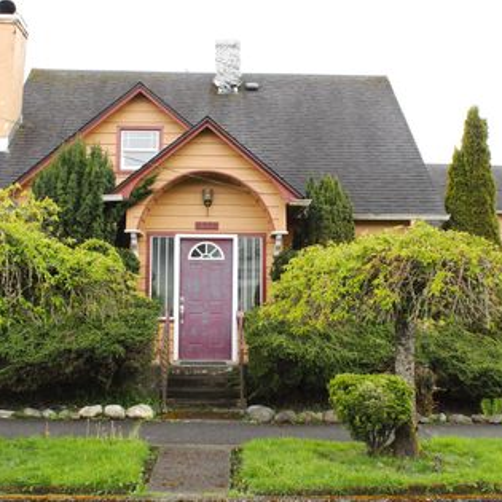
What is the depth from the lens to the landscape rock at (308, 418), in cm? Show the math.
Edges: (297, 417), (322, 417)
Physical size parallel to the image plane ~ 39.4 cm
Size in pixels = 322 - 297 = 25 px
Focal length ~ 640 px
Distance = focal length * physical size / size in pixels = 640 * 39.4 / 25 = 1008.6 cm
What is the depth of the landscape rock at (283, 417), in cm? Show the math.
Edges: (274, 416), (297, 416)
Physical size parallel to the image plane ~ 35.4 cm
Size in pixels = 297 - 274 = 23 px
Distance = focal length * physical size / size in pixels = 640 * 35.4 / 23 = 985.0 cm
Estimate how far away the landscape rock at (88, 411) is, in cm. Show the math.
Edges: (77, 413), (102, 411)
Physical size parallel to the image plane ~ 39.0 cm
Size in pixels = sqrt((102 - 77)**2 + (413 - 411)**2) = 25 px
Distance = focal length * physical size / size in pixels = 640 * 39.0 / 25 = 998.4 cm
